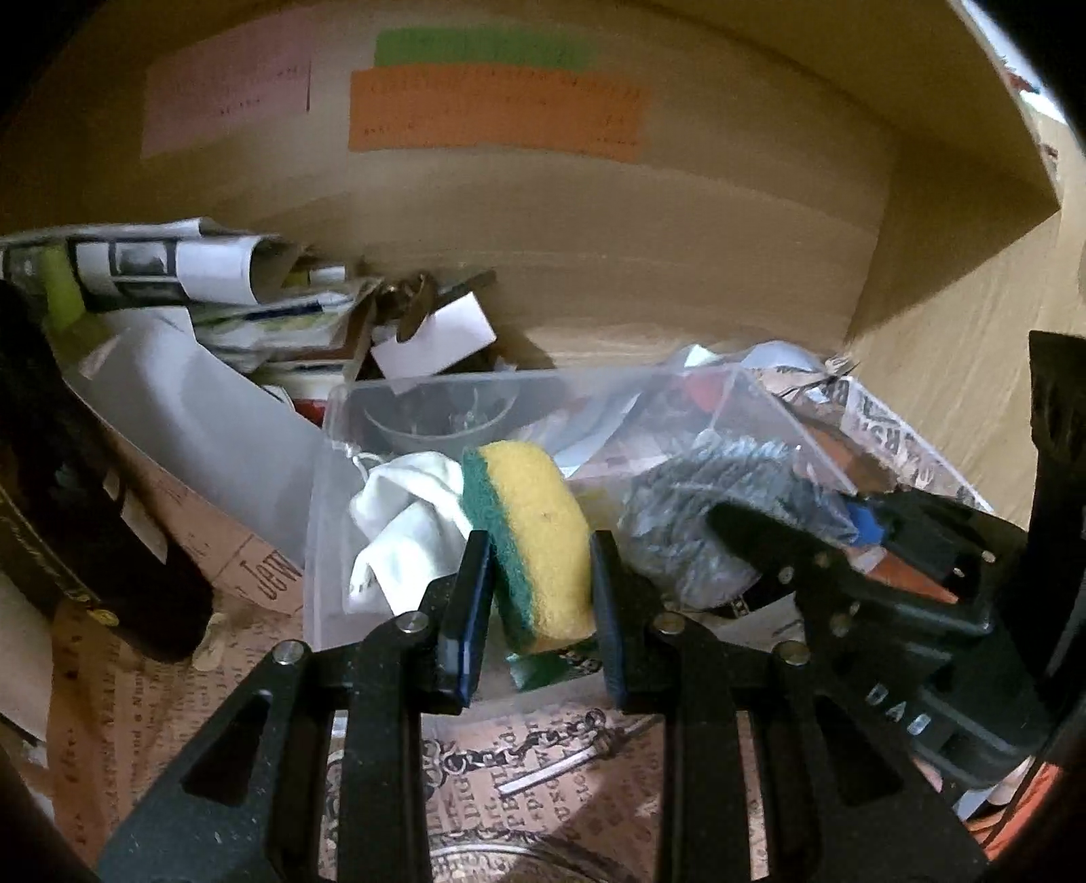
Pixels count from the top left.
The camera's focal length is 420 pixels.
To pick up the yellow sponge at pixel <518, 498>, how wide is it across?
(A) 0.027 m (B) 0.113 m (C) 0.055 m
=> (A) 0.027 m
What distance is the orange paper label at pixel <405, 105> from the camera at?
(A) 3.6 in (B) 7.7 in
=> (B) 7.7 in
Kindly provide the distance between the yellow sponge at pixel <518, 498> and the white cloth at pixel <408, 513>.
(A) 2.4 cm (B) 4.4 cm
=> (B) 4.4 cm
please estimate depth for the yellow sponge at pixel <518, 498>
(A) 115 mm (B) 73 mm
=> (A) 115 mm
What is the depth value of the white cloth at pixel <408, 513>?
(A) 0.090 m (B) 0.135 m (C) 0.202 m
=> (B) 0.135 m
